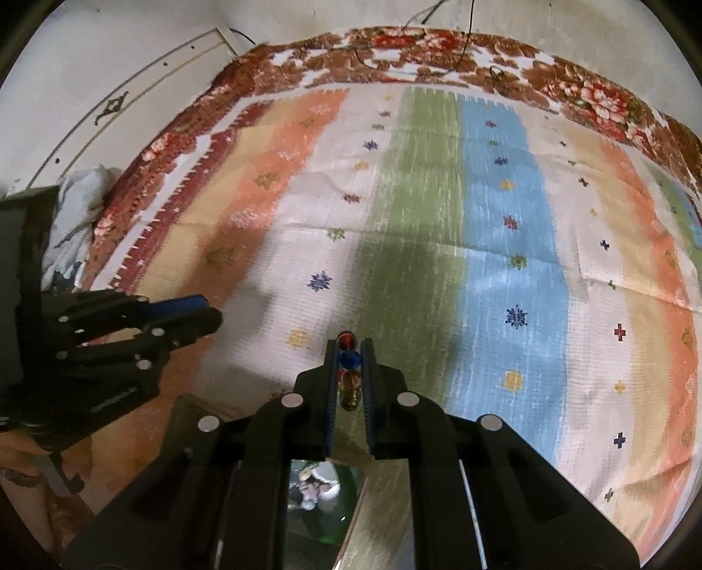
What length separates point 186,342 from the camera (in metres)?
0.134

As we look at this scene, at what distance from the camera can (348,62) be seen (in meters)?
0.552

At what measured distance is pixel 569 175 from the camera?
284mm

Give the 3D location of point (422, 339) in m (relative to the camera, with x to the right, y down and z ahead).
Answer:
(0.061, 0.048, 0.222)

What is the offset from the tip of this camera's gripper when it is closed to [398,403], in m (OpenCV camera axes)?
(0.014, 0.001, -0.052)

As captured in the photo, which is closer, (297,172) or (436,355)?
(436,355)

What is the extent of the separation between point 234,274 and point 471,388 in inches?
10.40

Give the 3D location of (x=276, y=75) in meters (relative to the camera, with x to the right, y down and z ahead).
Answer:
(-0.216, -0.604, 0.587)

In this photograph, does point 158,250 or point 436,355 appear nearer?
point 436,355

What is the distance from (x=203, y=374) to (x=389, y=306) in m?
0.193

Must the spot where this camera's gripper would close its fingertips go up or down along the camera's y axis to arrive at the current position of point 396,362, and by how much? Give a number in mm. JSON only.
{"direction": "down", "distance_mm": 29}

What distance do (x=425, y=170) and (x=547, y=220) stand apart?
0.170 m

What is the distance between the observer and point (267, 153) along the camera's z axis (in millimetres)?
389

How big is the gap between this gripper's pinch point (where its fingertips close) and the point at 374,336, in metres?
0.102

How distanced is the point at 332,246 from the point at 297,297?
65 millimetres

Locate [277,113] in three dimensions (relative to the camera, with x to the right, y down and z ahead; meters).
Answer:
(-0.156, -0.360, 0.472)

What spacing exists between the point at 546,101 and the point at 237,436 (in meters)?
0.784

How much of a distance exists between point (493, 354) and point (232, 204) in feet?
1.194

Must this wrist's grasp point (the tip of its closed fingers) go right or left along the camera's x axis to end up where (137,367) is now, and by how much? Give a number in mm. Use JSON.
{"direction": "left", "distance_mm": 100}

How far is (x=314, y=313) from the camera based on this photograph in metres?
0.246

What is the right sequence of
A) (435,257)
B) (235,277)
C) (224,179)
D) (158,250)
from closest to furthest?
(435,257)
(235,277)
(158,250)
(224,179)

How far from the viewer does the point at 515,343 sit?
8.01 inches

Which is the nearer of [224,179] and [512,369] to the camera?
[512,369]

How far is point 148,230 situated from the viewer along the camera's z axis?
357 mm

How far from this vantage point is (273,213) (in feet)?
1.044

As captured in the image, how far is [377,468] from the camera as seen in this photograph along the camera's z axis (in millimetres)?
175

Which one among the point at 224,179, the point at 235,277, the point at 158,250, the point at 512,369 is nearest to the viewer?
the point at 512,369
